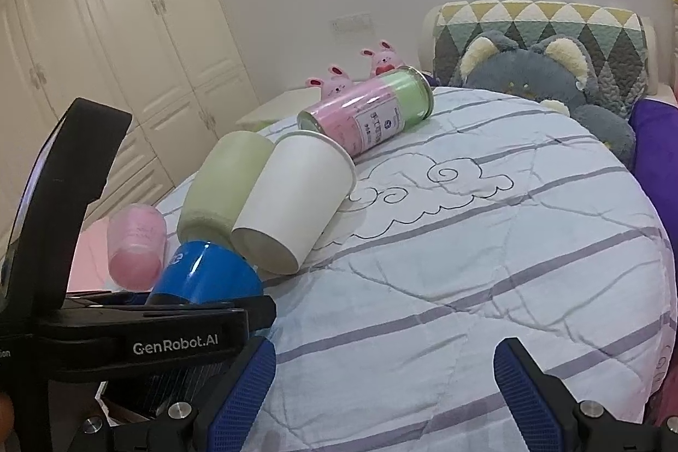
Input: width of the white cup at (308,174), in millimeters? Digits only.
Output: 58
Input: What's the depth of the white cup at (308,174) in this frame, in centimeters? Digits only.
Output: 21.7
